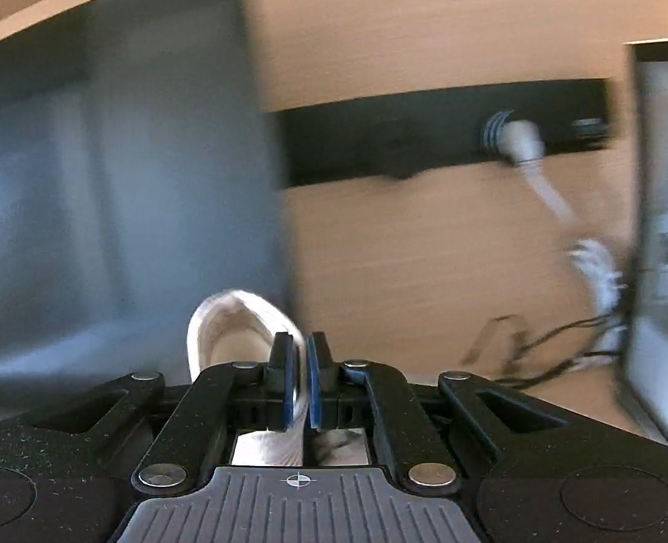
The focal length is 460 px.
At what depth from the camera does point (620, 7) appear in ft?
1.245

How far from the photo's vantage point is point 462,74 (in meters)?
0.421

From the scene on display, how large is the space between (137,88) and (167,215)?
8.8cm

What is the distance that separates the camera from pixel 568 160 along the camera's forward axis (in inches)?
17.79

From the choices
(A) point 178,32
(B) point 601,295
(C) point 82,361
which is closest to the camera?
(A) point 178,32

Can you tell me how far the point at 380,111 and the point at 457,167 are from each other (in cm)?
10.1

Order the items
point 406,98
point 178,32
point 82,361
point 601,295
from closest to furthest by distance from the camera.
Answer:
point 178,32 → point 82,361 → point 406,98 → point 601,295

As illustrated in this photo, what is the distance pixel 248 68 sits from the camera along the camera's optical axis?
0.845 feet

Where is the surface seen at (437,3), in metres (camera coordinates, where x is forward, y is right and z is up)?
(0.397, 0.111, 0.268)

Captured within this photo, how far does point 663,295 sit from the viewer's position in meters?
0.385

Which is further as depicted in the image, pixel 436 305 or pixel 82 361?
pixel 436 305

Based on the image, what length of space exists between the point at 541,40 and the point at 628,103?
131 mm

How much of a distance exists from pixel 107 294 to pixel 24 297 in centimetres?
8.8

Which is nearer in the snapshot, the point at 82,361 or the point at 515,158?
the point at 82,361

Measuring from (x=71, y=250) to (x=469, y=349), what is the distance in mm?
435

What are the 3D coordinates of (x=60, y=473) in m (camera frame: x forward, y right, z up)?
(0.056, -0.041, -0.032)

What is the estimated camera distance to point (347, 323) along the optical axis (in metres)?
0.521

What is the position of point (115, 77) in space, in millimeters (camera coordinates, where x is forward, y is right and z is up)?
(260, -146, 129)

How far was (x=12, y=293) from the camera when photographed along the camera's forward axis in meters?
0.312

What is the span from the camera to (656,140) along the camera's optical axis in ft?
1.159

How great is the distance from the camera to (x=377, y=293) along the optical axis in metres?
0.508

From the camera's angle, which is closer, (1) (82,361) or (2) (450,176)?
(1) (82,361)

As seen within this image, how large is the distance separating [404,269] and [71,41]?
0.392 metres
